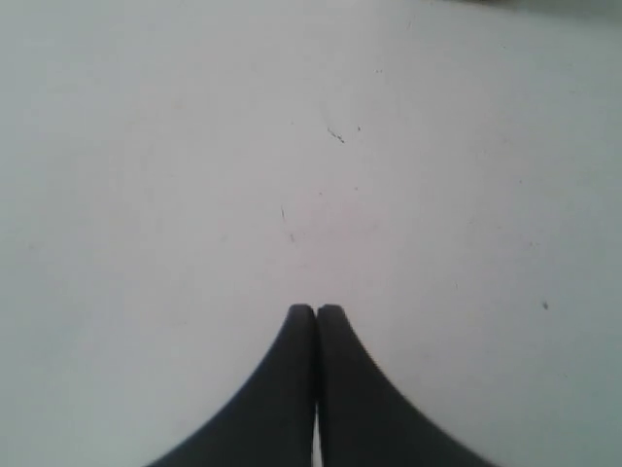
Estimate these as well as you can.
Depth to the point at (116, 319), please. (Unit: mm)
220 millimeters
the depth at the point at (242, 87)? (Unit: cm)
33 centimeters
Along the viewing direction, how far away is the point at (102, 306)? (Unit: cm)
22 centimeters
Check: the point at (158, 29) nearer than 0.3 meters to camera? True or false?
false
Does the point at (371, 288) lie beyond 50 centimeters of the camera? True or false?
false
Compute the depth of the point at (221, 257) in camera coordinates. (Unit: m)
0.24 meters
